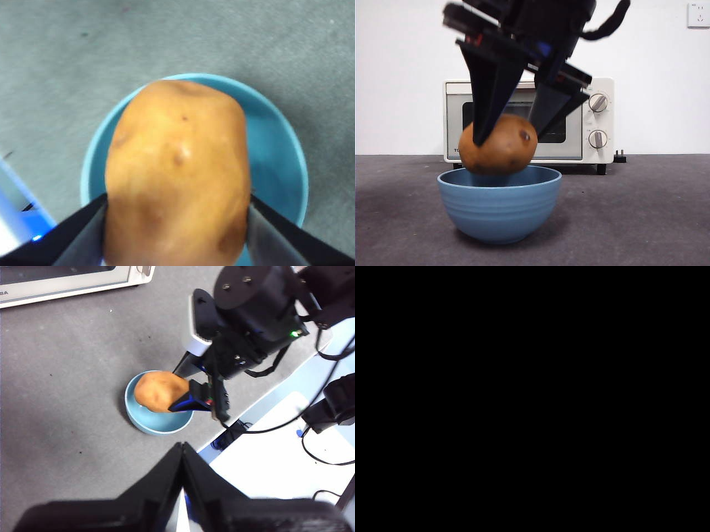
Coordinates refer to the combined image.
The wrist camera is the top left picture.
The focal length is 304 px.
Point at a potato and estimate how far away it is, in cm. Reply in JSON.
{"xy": [178, 187], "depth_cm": 9.7}
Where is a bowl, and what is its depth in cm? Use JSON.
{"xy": [283, 163], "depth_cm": 17.5}
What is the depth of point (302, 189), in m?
0.16
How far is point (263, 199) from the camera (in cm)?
20.0
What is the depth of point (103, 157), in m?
0.18
